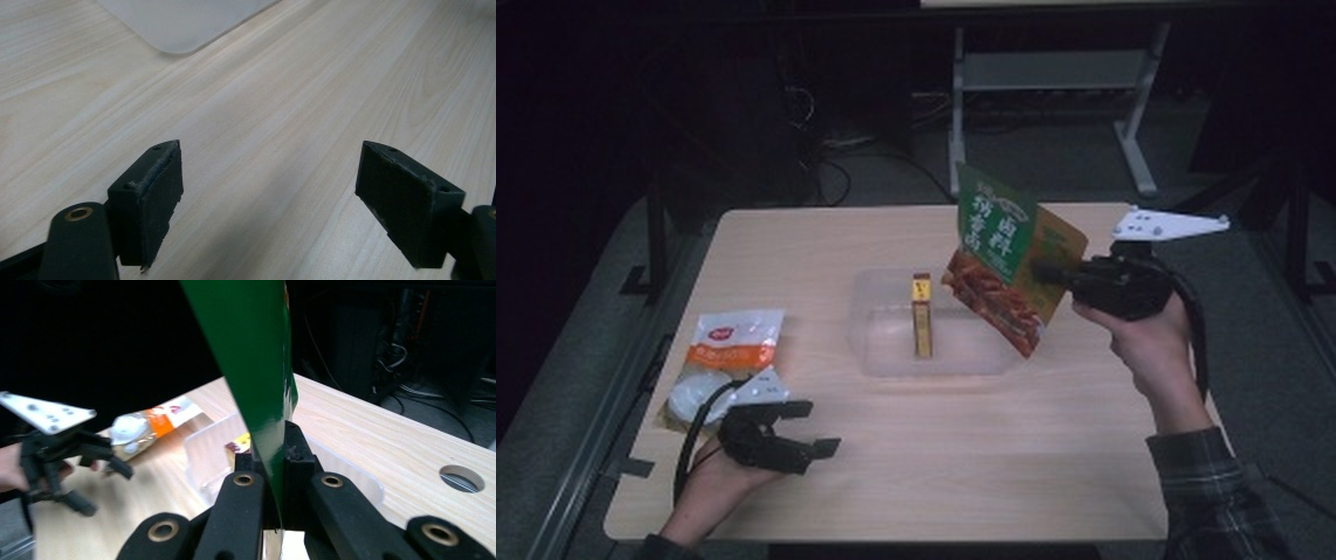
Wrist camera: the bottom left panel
Estimate depth: the tray wall at (x=205, y=449).

In camera coordinates, the tray wall at (x=205, y=449) has a depth of 0.386 m.

Compare the depth of the point at (x=169, y=443) and the point at (x=225, y=497); which is closer to the camera?

Depth-wise, of the point at (x=169, y=443) and the point at (x=225, y=497), the nearer is the point at (x=225, y=497).

Distance of the packet at (x=145, y=422) from the lens?

From where the picture was taken, the packet at (x=145, y=422) is about 0.527 m away.

Is it the case that the point at (x=294, y=450) is closer to the camera than the point at (x=360, y=337)?

Yes.

What's the distance from my viewpoint to the point at (x=374, y=336)?

The range from the camera to the point at (x=374, y=336) is 1.256 m.

What is the depth value of the point at (x=398, y=345)?

From the viewpoint of this photo, the point at (x=398, y=345) is 1.542 m away.

